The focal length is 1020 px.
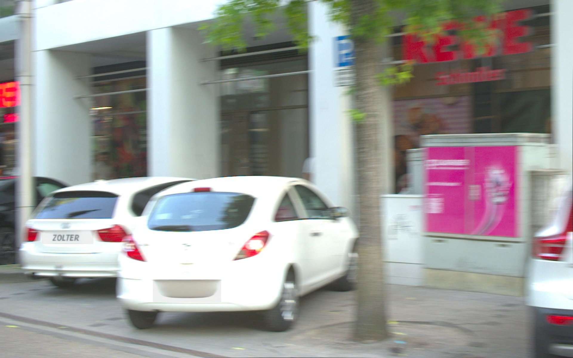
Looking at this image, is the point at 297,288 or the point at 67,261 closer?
the point at 297,288

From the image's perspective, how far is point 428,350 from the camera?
9.16m

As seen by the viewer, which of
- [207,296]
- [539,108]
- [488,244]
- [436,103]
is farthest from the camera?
[436,103]

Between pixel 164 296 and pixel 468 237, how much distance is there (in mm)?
3931

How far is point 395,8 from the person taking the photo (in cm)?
1010

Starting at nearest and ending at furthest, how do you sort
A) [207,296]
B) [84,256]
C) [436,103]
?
[207,296], [84,256], [436,103]

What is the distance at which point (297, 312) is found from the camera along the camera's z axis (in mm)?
9839

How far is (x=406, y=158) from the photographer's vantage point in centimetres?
1829

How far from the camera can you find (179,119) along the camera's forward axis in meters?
17.2

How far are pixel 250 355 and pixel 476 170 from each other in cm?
409

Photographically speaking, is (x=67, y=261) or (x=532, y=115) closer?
(x=67, y=261)

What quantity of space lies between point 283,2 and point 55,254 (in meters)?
4.94

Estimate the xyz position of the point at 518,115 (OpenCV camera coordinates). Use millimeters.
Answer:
(3760, -954, 16441)

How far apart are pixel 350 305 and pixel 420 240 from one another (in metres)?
1.58

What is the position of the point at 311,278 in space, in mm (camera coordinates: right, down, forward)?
(270, 1033, 10349)

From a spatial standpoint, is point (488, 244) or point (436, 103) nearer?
point (488, 244)

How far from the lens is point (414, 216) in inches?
492

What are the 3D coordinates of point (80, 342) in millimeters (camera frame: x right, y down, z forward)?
(-1940, 1574, 9696)

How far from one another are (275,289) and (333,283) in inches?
72.8

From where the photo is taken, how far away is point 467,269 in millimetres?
11856

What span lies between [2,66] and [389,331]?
1665 cm

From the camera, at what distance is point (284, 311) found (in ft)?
31.6

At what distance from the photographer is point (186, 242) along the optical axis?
31.7 ft
